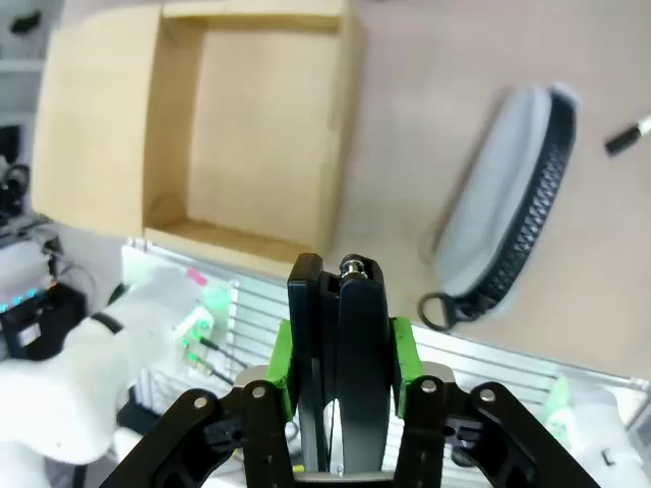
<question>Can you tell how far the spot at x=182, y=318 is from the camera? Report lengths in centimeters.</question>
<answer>It's about 57 cm away.</answer>
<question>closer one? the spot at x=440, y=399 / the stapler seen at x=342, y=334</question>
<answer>Should be the spot at x=440, y=399.</answer>
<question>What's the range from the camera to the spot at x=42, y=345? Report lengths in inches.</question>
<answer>The spot at x=42, y=345 sits about 59 in away.</answer>
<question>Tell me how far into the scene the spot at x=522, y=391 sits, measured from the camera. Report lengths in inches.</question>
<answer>That's 21 in.</answer>
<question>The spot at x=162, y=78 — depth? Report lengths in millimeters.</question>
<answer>318 mm or so.</answer>
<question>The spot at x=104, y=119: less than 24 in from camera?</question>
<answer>Yes.</answer>
